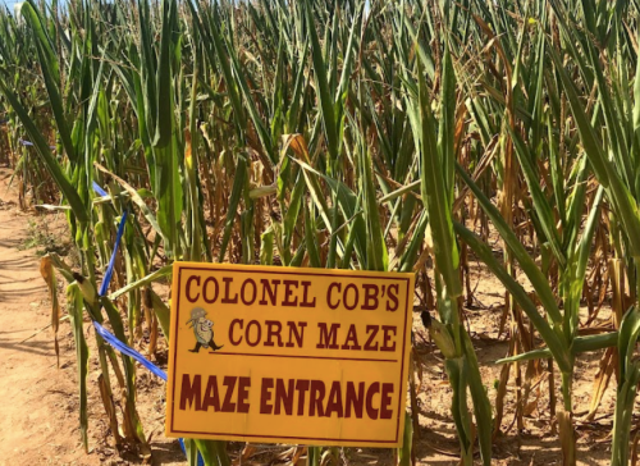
I need the width of the yellow sign board. I need it in feet. Digits only. -> 2.0
